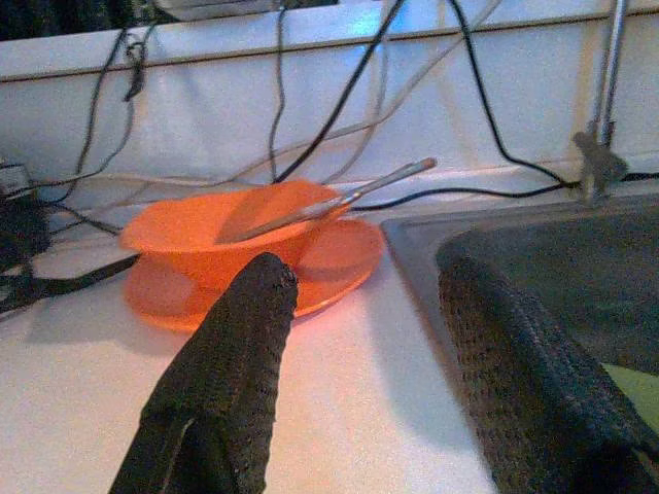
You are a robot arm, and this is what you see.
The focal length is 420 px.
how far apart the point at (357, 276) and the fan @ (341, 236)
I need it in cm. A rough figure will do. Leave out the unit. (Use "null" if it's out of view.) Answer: null
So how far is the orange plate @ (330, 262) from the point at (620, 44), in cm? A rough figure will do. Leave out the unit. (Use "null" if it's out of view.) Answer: 38
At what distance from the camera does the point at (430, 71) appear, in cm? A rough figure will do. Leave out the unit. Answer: 47
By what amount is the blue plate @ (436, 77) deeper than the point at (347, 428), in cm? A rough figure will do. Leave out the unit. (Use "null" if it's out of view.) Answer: null
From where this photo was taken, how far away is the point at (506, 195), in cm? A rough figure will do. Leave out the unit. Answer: 51
